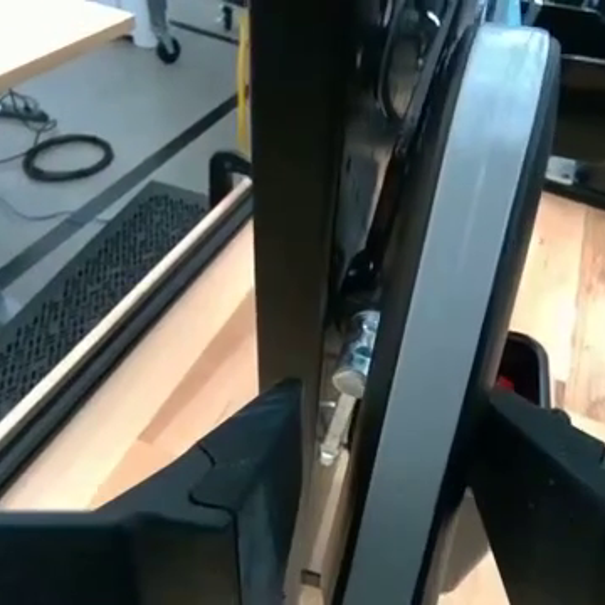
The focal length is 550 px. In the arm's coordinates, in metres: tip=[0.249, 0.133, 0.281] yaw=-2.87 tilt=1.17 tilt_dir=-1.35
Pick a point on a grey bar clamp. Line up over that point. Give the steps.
Grey bar clamp: pixel (449, 288)
Going straight down, the gripper lands at: (394, 403)
Gap right in the picture ≈ 0.000 m
Gap up in the picture ≈ -0.009 m (measured parallel to the ground, though from here the point appears above the landing spot)
Picture right, in the arm's axes = (cos(yaw), sin(yaw)) = (cos(-2.87), sin(-2.87)) = (-0.963, -0.268)
Picture up, in the arm's axes = (-sin(yaw), cos(yaw)) = (0.268, -0.963)
Move = gap right × picture right + gap up × picture up = 0.000 × (-0.963, -0.268) + (-0.009) × (0.268, -0.963) = (-0.002, 0.009) m
Goal = tip + move = (0.249, 0.133) + (-0.002, 0.009) = (0.247, 0.142) m
Length of the move = √((-0.002)² + 0.009²) = 0.009 m
Lined up before moving (within 0.02 m)? 0.009 < 0.02, so yes
